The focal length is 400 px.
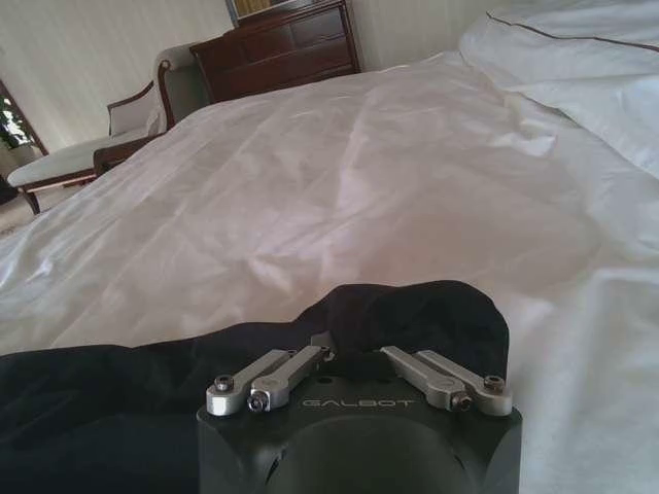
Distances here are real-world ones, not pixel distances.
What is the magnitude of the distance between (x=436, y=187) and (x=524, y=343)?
0.264 m

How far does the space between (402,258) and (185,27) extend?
3.603m

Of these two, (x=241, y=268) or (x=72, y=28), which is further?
(x=72, y=28)

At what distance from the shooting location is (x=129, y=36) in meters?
3.343

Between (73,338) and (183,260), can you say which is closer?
(73,338)

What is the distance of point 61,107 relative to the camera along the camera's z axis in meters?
3.763

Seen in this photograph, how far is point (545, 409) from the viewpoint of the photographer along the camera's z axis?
0.221m

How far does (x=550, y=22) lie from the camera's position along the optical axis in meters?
0.719

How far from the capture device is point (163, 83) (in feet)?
9.127

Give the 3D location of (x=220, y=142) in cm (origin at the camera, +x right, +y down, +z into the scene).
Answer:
(-25.4, -26.5, 97.9)

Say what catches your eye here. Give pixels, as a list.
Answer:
- clothes (413, 315)

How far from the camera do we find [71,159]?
3.288 metres

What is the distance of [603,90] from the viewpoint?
0.432m

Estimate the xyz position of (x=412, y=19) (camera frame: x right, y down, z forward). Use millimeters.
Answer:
(659, -1753, 3012)

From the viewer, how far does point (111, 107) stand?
358.6 cm

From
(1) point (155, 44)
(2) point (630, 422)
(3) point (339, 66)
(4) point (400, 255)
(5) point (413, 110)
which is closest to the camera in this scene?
(2) point (630, 422)

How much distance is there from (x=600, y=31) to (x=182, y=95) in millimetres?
2930

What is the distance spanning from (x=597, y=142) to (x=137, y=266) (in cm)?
59.9
